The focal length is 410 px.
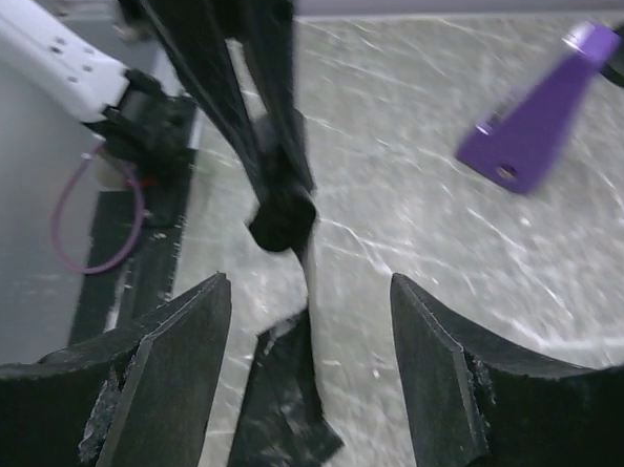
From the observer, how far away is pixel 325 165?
1.821 feet

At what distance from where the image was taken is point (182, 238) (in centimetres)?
54.4

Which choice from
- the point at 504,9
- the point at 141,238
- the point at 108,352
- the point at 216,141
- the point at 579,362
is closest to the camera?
the point at 108,352

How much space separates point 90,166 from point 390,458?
54.2cm

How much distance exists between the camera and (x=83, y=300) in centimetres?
52.6

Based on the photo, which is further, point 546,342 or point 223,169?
point 223,169

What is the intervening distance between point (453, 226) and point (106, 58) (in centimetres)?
43.0

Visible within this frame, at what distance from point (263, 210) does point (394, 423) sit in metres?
0.37

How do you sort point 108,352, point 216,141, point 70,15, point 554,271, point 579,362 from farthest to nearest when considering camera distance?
point 70,15
point 216,141
point 554,271
point 579,362
point 108,352

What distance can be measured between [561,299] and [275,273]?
337 millimetres

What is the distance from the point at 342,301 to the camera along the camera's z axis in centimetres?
49.2

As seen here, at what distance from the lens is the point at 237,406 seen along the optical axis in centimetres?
46.7

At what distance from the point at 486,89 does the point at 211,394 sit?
0.57 m

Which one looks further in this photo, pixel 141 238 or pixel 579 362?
pixel 141 238

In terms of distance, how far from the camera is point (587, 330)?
450 millimetres

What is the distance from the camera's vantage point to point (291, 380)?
0.47 m

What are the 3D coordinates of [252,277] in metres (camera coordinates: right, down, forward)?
(-0.074, 0.055, 0.516)

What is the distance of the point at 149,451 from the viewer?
3.34 inches

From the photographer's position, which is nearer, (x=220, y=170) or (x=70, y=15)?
(x=220, y=170)

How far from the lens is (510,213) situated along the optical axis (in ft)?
1.65

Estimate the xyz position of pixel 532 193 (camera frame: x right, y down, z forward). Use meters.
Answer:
(0.277, -0.050, 0.509)

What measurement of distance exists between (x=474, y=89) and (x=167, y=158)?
42.7 centimetres

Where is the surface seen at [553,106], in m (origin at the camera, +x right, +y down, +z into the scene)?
(0.232, -0.122, 0.388)
